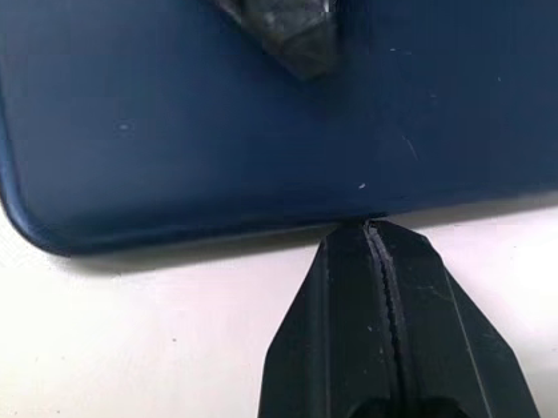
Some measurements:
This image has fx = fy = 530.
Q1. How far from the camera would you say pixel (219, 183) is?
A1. About 0.086 meters from the camera.

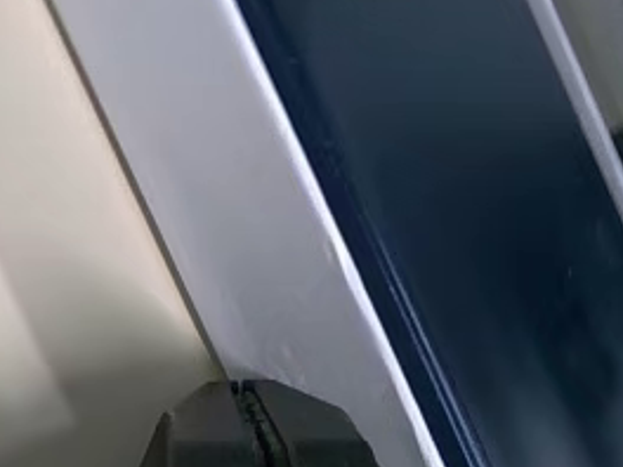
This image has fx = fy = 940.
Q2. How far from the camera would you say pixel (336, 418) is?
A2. About 0.081 meters from the camera.

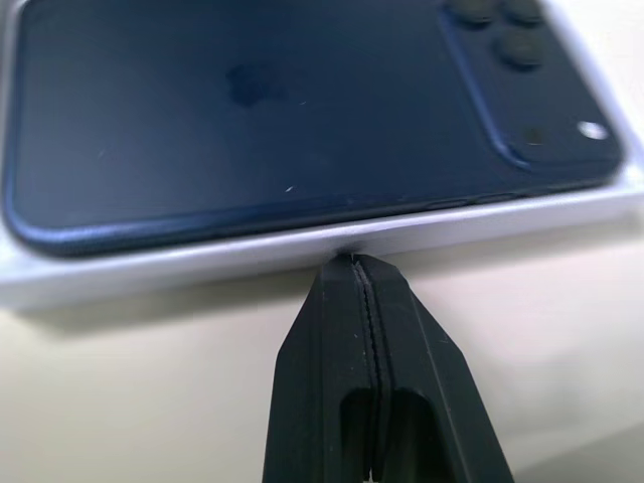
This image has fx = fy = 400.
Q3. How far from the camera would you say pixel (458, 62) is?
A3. About 0.109 meters from the camera.

